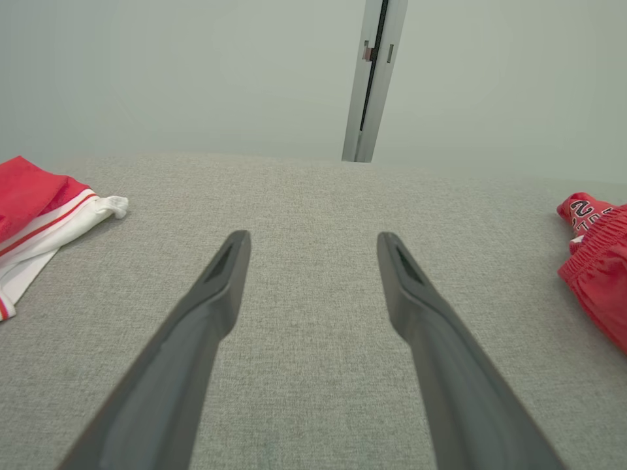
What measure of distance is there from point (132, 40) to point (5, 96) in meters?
0.31

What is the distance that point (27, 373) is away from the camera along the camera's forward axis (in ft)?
0.56

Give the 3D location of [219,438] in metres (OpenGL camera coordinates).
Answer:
(-0.048, -0.103, -0.160)

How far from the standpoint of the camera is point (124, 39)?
22.73 inches

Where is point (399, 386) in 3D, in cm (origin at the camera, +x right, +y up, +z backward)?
(5.0, -8.9, -19.1)

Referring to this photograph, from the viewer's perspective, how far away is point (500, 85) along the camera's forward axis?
690 mm

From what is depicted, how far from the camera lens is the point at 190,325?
0.07 meters

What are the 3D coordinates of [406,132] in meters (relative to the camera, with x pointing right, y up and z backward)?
(0.216, 0.240, -0.740)

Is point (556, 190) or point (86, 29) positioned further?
point (86, 29)

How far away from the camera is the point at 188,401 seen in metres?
0.06

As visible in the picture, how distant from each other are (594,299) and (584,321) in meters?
0.03

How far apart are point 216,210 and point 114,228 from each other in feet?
0.29

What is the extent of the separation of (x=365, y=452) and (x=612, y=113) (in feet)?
3.25

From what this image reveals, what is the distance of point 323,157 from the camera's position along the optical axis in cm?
75.5

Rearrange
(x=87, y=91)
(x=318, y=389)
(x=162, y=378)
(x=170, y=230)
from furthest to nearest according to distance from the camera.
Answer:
(x=87, y=91) > (x=170, y=230) > (x=318, y=389) > (x=162, y=378)

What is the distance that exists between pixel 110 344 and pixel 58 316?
0.05 meters

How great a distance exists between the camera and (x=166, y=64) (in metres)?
0.61

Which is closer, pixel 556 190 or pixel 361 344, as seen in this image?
pixel 361 344

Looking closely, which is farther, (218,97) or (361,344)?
(218,97)

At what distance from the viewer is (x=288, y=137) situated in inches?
28.43

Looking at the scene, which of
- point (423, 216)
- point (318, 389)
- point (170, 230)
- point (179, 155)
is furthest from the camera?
point (179, 155)

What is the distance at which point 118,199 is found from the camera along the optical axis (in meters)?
0.27

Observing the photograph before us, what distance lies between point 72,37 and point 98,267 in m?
0.60
